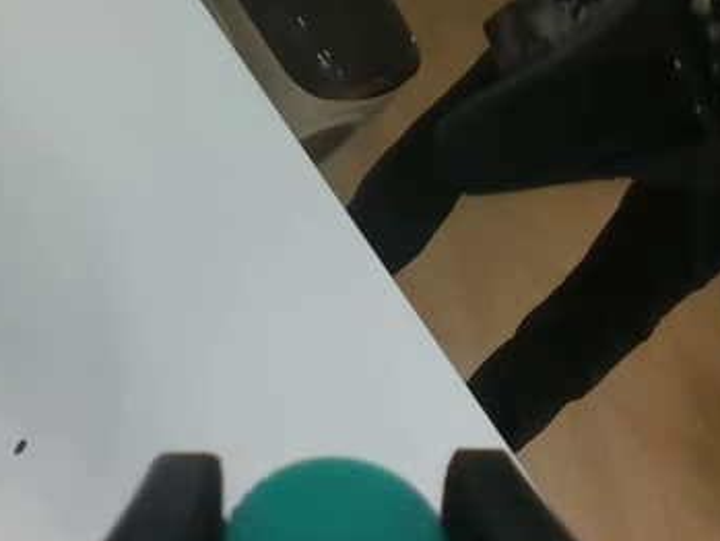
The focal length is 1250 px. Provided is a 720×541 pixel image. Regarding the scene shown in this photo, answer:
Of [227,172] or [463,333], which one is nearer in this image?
[227,172]

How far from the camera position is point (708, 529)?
2259mm

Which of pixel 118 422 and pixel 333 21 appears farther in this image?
pixel 333 21

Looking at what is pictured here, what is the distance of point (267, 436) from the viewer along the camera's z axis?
0.556 meters

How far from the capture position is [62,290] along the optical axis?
0.507 m

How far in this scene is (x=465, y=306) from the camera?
204.1cm

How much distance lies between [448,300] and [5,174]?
1.527m

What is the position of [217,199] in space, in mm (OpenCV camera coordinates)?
(-71, -36, 621)

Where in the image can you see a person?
[718, 213]

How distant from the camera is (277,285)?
62.2cm

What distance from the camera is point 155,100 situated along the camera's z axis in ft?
2.052

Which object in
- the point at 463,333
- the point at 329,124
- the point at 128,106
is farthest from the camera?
the point at 463,333

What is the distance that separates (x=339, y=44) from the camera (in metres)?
1.390

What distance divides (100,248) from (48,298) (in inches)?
1.78

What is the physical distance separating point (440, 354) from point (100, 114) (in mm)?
240

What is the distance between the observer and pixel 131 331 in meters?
0.526

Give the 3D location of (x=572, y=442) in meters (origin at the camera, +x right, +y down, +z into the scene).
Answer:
(0.343, 0.278, 2.059)

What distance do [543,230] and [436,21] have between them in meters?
0.493
